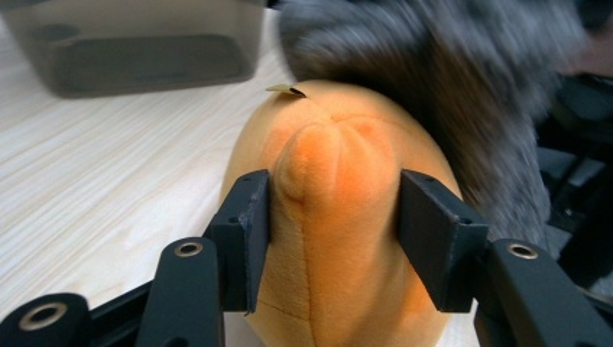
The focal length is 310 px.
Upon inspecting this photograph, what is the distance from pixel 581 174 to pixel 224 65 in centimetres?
151.5

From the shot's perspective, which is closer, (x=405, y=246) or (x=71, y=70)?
(x=405, y=246)

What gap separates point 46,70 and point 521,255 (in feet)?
1.11

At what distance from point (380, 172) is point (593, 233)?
492mm

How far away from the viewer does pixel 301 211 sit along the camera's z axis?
88 millimetres

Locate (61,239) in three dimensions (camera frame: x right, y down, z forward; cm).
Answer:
(-14.8, 4.0, 18.9)

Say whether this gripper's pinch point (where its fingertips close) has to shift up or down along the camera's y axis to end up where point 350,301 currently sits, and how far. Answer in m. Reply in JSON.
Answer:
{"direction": "down", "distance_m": 0.029}

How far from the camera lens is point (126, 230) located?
0.653 feet

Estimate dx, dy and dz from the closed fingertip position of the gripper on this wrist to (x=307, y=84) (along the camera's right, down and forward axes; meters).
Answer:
(-0.009, -0.040, 0.002)

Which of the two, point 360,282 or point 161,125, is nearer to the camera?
point 360,282

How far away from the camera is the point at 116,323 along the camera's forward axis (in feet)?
0.20

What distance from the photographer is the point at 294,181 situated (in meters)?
0.09

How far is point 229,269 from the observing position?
0.235 ft

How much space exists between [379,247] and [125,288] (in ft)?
0.51

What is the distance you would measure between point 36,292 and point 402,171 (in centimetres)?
19.8

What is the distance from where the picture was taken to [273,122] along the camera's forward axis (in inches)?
4.09

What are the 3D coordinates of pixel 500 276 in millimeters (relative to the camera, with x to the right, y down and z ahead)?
(38, 20, 60)

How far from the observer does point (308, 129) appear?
3.59 inches

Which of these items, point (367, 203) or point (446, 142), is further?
point (446, 142)

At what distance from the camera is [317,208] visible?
8.9cm

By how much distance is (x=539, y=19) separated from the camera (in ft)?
0.26

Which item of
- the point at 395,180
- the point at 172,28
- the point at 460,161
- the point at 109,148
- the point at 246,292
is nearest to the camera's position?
the point at 246,292

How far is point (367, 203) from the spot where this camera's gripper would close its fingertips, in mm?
26

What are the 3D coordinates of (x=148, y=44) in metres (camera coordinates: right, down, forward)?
(-0.137, -0.112, 0.269)

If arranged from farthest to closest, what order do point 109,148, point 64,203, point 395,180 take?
1. point 109,148
2. point 64,203
3. point 395,180

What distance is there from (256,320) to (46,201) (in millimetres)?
188

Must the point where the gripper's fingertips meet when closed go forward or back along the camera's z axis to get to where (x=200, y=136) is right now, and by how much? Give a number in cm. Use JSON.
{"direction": "forward", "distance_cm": 15.6}
